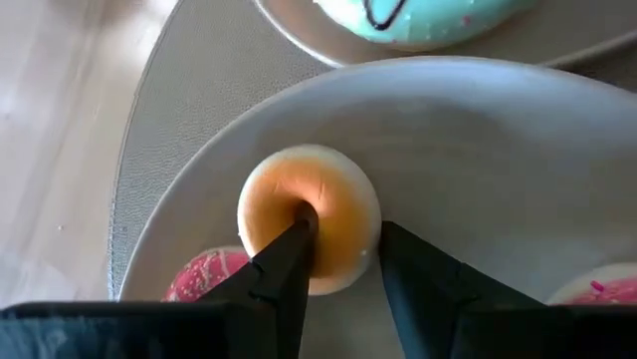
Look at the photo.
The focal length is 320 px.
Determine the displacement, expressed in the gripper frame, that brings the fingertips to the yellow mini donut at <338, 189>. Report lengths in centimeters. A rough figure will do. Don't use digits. Left zero centimetres, up two centimetres, back one centimetre.
